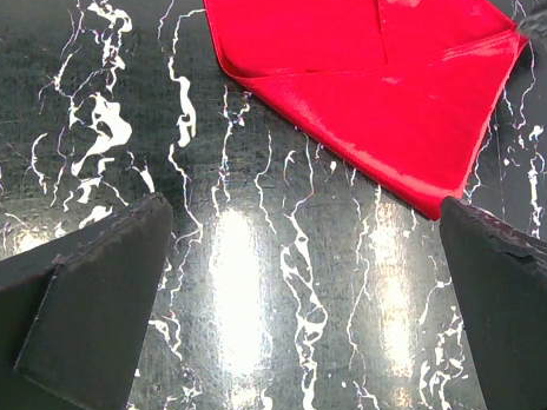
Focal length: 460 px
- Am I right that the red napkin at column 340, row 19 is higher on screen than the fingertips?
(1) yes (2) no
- 1
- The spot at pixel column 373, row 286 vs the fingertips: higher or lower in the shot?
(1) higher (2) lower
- 2
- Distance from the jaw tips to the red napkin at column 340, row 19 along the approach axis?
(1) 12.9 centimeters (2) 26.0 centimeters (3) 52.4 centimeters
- 2
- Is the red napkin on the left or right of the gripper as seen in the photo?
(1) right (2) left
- 1
